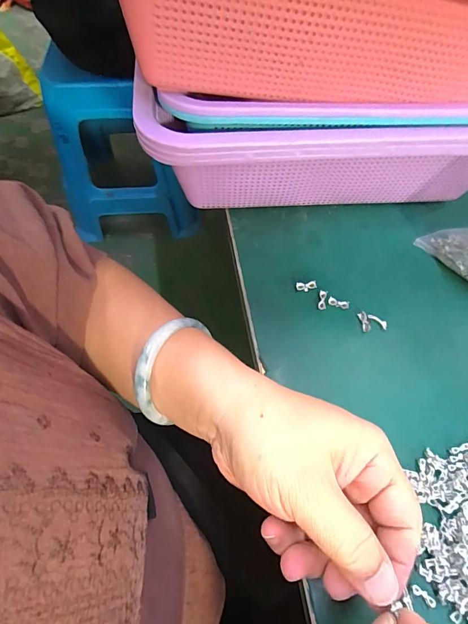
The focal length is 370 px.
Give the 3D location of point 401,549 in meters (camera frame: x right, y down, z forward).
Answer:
(0.074, 0.105, 0.164)

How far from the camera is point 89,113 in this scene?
881mm

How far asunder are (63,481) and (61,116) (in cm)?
96.2

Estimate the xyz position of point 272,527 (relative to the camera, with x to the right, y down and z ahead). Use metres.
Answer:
(0.018, 0.101, 0.175)

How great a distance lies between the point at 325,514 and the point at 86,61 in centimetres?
93.8

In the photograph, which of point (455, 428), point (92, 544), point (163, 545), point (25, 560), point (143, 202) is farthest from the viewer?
point (143, 202)

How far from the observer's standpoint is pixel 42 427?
0.554 ft

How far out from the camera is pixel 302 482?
15.5 centimetres

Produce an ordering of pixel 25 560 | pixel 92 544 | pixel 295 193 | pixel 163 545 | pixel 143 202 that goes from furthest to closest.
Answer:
1. pixel 143 202
2. pixel 295 193
3. pixel 163 545
4. pixel 92 544
5. pixel 25 560

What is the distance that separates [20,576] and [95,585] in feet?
0.115

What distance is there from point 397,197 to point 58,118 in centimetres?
87.5

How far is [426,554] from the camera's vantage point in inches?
7.88

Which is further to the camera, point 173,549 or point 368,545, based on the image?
point 173,549

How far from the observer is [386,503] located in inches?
6.63

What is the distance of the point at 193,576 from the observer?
314mm

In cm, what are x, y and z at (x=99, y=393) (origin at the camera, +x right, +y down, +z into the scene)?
(-8.6, 5.3, 23.9)

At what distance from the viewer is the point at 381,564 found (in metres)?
0.152

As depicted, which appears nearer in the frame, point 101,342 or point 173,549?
point 101,342

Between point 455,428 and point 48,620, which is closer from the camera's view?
point 48,620

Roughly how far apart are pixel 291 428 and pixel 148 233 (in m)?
1.145

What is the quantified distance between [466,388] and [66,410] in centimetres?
25.2

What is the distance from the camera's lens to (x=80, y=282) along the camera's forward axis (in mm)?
249

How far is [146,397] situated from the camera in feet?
0.709
